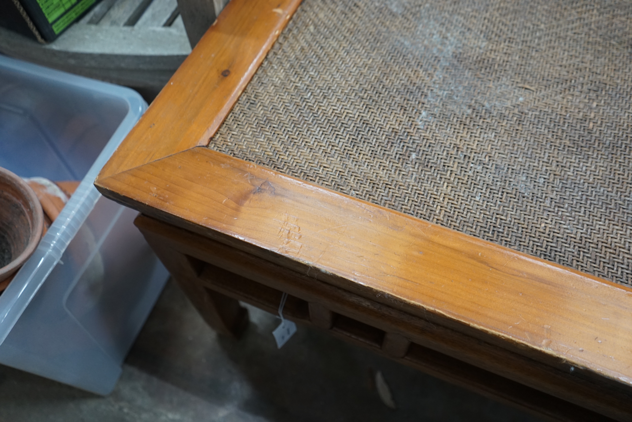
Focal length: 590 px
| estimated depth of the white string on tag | 75.6 centimetres. |
